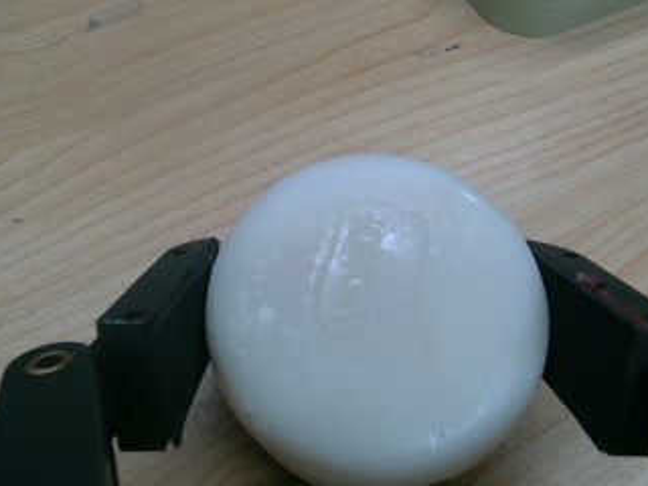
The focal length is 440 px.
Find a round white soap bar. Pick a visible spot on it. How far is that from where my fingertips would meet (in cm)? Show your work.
Where the fingertips would meet: pixel (361, 272), depth ≈ 11.4 cm
Round white soap bar: pixel (379, 308), depth ≈ 7.3 cm
Forward = object depth − fingertip depth = 7.3 − 11.4 = -4.1 cm
Right of the fingertips ≈ 0.0 cm
Down from the fingertips ≈ 0.3 cm
Total distance = √(forward² + right² + down²) = √((-4.1)² + 0.0² + 0.3²) = 4.1 cm
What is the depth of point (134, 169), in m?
0.137
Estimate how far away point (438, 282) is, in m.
0.075
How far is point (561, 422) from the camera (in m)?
0.102
